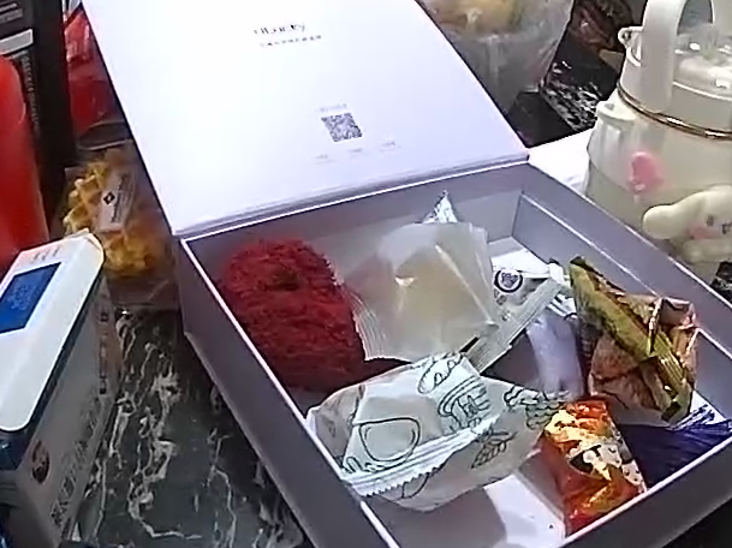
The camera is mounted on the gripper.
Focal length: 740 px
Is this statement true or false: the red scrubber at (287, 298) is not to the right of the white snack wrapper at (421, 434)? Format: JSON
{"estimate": "true"}
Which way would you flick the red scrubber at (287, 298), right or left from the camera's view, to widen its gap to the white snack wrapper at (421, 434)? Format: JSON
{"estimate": "left"}
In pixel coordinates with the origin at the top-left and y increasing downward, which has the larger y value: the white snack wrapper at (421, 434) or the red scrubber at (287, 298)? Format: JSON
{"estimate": "the white snack wrapper"}
